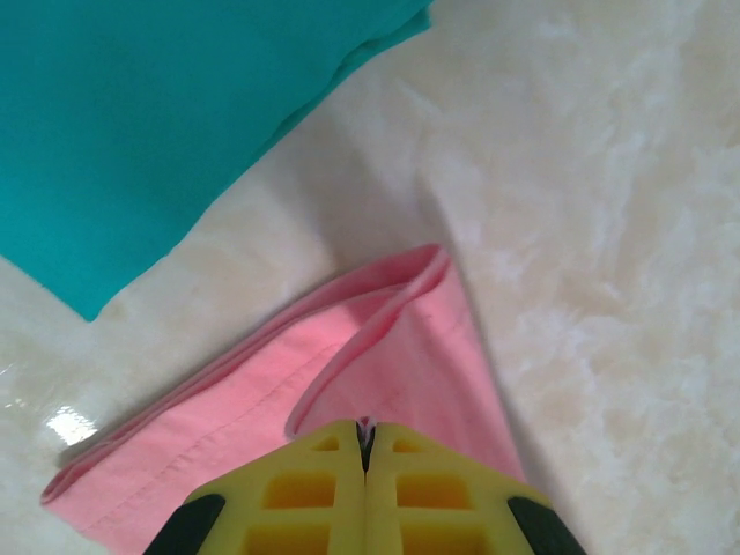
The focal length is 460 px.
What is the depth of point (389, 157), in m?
0.17
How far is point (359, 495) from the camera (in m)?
0.07
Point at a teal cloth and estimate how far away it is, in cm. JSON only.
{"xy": [140, 104], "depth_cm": 10.7}
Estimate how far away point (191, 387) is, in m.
0.15
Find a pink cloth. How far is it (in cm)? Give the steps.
Pixel: (382, 343)
Opposite edges: (41, 501), (485, 359)
Apparent size = sqrt((485 - 41)^2 + (501 - 359)^2) = 466 px
Real size: about 16.8 cm
Depth = focal length * real size / apparent size = 460 * 16.8 / 466 = 16.6 cm
